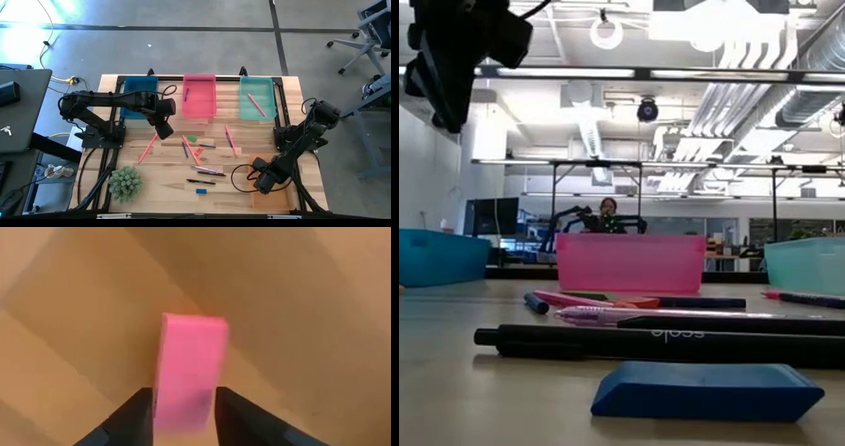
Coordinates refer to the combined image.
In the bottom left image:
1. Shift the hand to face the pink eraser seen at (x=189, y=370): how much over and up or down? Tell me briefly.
0 mm right and 12 mm up in the gripper frame.
